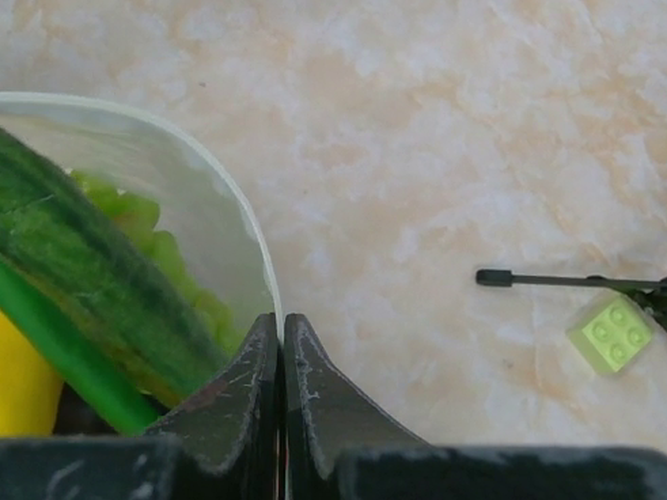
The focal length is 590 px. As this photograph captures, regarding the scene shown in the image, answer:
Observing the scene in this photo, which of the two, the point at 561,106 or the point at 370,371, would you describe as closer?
the point at 370,371

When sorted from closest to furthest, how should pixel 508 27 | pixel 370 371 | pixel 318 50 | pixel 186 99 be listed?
1. pixel 370 371
2. pixel 186 99
3. pixel 318 50
4. pixel 508 27

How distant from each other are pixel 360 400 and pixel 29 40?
1.238ft

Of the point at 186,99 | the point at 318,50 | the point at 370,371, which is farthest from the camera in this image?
the point at 318,50

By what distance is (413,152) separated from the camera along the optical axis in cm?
39.6

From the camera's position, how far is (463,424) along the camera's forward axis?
356mm

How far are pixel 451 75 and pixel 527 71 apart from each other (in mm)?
58

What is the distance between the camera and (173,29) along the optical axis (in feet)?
1.271

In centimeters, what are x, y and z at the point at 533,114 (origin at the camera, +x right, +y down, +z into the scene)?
(14.0, -9.5, 42.0)

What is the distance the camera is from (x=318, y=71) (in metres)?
0.398

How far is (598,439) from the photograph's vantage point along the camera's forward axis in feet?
1.210

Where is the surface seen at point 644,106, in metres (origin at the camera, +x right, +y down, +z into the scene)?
(0.226, -0.105, 0.439)

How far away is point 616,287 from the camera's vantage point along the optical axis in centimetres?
36.1

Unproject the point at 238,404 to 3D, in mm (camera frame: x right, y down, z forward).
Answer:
(-14, 23, 88)

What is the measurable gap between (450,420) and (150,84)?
0.282 meters

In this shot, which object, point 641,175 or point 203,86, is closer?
point 203,86

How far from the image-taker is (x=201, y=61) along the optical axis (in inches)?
15.17

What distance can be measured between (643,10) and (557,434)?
1.078ft

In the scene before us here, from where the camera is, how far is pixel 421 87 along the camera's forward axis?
0.410 metres

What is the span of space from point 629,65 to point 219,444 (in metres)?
0.470

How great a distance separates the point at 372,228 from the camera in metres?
0.377

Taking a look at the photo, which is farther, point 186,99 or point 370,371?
point 186,99

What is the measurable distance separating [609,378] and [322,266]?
195mm
